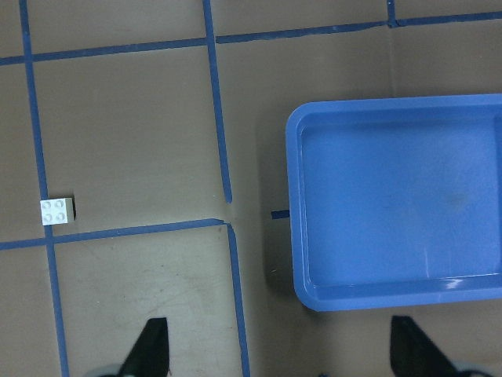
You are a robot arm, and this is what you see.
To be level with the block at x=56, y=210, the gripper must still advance 320 mm.
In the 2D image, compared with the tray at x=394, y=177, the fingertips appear lower.
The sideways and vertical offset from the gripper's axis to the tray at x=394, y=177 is 180 mm to the right and 39 mm up.
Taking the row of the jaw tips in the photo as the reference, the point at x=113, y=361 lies below it.
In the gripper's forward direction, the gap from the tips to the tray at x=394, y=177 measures 337 mm.
